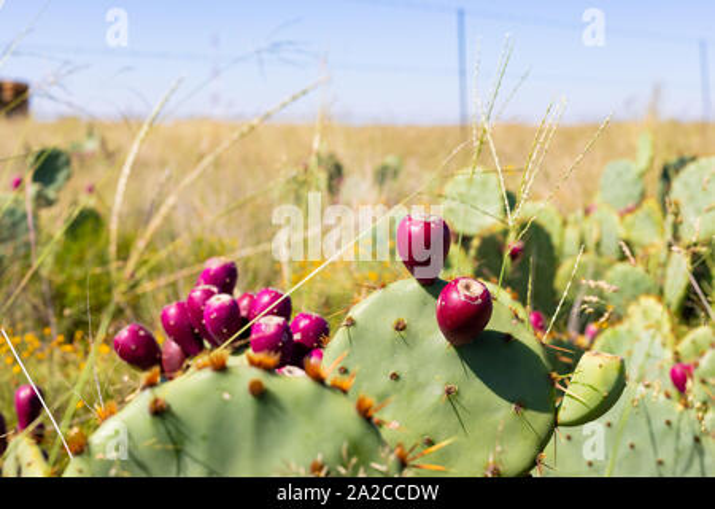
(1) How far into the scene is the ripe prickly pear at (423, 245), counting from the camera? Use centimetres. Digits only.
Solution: 96
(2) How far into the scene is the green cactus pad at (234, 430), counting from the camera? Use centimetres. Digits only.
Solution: 80
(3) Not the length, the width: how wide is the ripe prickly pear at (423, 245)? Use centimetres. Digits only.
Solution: 4
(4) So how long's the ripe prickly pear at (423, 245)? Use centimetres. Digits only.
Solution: 6
